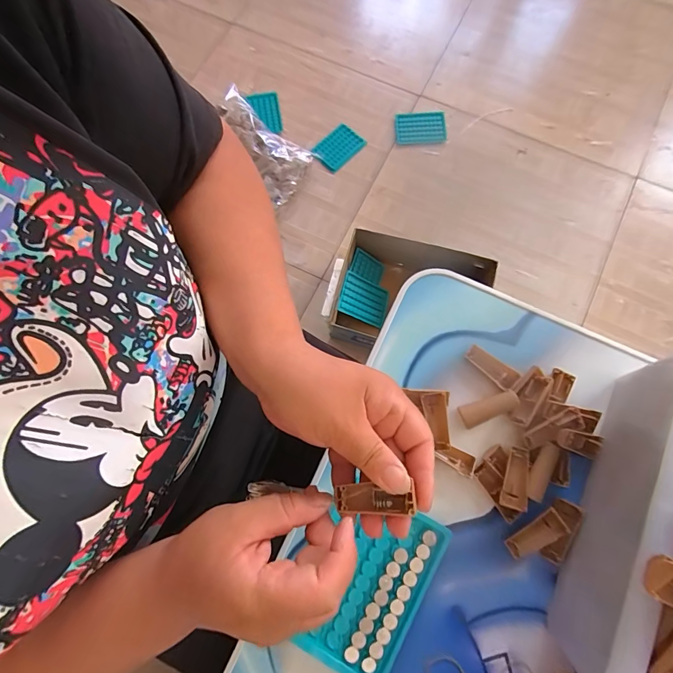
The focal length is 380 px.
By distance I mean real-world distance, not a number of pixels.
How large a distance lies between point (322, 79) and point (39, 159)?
1.105 metres

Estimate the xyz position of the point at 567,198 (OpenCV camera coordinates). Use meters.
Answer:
(0.603, -0.360, 0.997)

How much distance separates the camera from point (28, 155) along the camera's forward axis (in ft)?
0.528

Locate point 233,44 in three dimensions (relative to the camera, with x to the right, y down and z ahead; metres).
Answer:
(-0.294, -0.836, 1.096)

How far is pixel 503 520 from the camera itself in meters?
0.329

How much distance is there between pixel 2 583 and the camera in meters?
0.180

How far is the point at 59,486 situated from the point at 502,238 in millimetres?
998

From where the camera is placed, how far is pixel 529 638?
311 millimetres

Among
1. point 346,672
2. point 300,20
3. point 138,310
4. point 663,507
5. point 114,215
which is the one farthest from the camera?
point 300,20

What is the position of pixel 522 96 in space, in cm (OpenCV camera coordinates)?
(51.2, -66.0, 105.2)

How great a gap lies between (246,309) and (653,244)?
1.138 meters

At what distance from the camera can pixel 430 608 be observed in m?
0.313

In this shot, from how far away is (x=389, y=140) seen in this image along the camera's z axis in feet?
3.376

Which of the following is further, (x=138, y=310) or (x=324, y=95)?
(x=324, y=95)

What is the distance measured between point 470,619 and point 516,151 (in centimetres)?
109.8

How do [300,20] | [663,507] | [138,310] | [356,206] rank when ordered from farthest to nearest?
[300,20], [356,206], [663,507], [138,310]

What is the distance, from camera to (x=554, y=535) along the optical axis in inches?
12.51

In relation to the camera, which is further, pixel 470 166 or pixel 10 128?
pixel 470 166

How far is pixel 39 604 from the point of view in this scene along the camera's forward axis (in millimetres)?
198

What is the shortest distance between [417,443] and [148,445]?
0.165 meters

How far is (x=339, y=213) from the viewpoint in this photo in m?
0.975

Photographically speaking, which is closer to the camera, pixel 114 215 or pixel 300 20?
pixel 114 215

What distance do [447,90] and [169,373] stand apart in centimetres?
117.0
